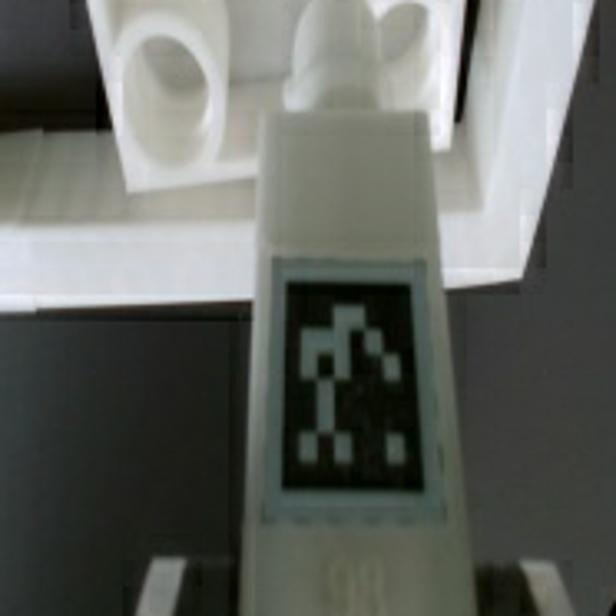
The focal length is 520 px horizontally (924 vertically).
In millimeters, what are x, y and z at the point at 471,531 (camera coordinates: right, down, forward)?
(98, 75, 311)

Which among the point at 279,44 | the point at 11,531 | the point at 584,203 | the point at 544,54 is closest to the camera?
the point at 544,54

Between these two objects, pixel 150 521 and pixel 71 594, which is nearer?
pixel 150 521

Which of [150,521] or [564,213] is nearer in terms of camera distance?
[564,213]

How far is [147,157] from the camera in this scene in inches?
6.36

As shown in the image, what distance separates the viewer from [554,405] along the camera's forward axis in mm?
267

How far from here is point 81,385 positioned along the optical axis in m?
0.243

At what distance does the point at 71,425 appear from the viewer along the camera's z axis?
0.832ft

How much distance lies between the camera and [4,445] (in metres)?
0.256

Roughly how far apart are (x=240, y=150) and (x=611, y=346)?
19.1 centimetres

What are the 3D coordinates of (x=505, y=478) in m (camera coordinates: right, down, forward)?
(0.110, 0.054, 0.291)

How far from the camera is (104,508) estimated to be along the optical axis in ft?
0.925

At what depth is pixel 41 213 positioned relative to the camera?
17.1 centimetres

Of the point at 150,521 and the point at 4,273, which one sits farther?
the point at 150,521

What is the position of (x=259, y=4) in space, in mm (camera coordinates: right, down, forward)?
(-16, -55, 171)

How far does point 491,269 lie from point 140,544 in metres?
0.213

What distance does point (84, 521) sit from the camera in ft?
0.939

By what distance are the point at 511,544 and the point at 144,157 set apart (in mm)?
261

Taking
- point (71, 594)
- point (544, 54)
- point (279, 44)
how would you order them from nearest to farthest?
point (544, 54)
point (279, 44)
point (71, 594)

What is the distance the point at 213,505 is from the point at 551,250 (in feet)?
0.605

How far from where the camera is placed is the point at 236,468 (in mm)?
275

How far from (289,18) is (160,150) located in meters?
0.048
